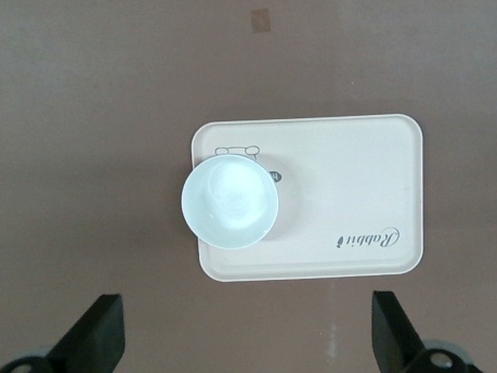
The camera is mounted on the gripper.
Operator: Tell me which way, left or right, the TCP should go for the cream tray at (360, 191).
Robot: right
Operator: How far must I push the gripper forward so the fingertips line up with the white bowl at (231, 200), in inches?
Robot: about 15.3 in
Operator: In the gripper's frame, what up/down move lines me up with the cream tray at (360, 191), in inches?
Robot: 1.6 in down
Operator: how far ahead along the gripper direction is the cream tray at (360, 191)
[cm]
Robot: about 40.2 cm
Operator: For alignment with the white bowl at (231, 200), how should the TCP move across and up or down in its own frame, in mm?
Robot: 50 mm left, 49 mm down
